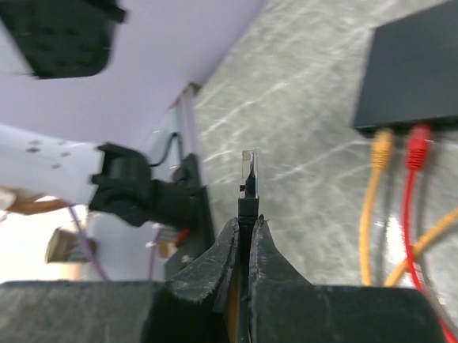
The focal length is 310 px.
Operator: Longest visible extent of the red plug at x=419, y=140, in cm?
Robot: around 3.6 cm
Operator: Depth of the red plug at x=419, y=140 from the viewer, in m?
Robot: I'd say 0.228 m.
